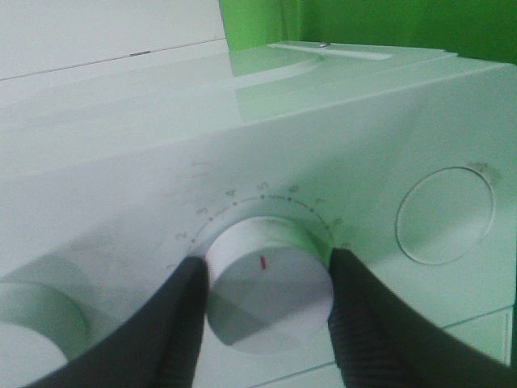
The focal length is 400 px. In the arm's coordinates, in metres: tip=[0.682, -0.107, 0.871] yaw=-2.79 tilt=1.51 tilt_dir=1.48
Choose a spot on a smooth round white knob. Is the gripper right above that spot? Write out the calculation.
Smooth round white knob: at (266, 304)
Spot straight below the gripper: (259, 284)
Offset right in the picture ≈ 0.004 m
Offset up in the picture ≈ 0.010 m (measured in the arm's xy plane; from this camera angle, the point appears below the landing spot)
Picture right, in the arm's axes = (cos(yaw), sin(yaw)) = (cos(-2.79), sin(-2.79)) = (-0.939, -0.344)
Picture up, in the arm's axes = (-sin(yaw), cos(yaw)) = (0.344, -0.939)
Move = offset right × picture right + offset up × picture up = 0.004 × (-0.939, -0.344) + 0.010 × (0.344, -0.939) = (0.000, -0.011) m
Target = tip + move = (0.682, -0.107) + (0.000, -0.011) = (0.682, -0.118) m
Distance to move = √(0.000² + (-0.011)²) = 0.011 m
Lined up (within 0.02 m)? 0.011 < 0.02, so yes
